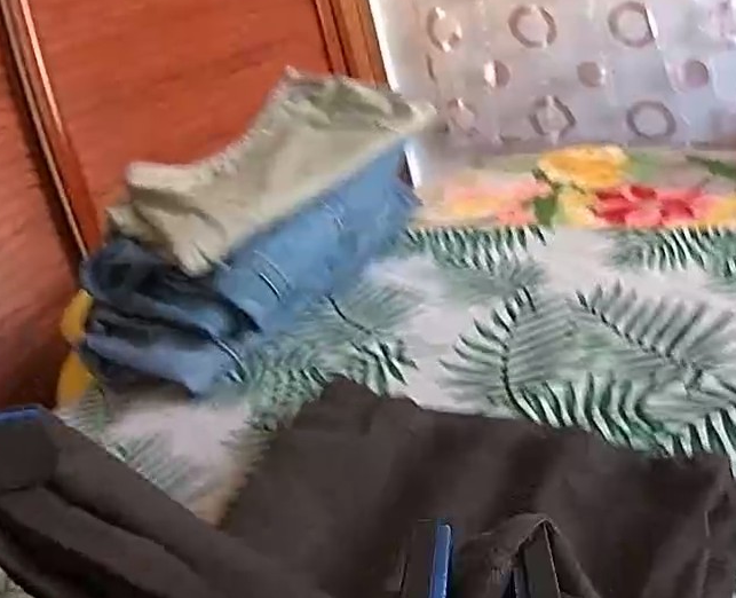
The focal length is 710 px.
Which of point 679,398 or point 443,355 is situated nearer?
point 679,398

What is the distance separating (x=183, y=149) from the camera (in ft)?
3.750

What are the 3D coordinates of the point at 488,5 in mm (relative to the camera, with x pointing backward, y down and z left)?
(-2192, -946, -355)

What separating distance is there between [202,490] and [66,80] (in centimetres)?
78.5

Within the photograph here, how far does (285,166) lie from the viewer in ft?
1.614

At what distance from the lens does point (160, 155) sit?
1.101 meters

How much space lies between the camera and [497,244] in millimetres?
539

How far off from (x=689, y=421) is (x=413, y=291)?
23.9 cm

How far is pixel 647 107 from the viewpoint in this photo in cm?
205.8

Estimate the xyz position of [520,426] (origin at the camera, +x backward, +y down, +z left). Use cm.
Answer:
(-31.5, 5.6, -6.7)

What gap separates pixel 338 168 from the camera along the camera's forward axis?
50.0cm

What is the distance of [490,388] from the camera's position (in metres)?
0.371

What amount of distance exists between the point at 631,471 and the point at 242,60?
3.775ft

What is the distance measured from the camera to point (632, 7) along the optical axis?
6.379 feet

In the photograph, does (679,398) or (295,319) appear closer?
(679,398)

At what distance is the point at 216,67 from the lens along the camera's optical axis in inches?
47.20

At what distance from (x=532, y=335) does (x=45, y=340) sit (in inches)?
29.20

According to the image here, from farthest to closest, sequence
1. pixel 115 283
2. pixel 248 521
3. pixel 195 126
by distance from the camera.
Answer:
pixel 195 126, pixel 115 283, pixel 248 521

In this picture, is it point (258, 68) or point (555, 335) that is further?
point (258, 68)

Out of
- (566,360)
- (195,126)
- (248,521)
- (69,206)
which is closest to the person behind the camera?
(248,521)

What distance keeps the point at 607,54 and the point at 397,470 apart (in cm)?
204.6

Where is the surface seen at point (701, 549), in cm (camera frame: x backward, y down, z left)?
(-21.1, 8.1, -10.7)

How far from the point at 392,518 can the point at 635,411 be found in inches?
4.81
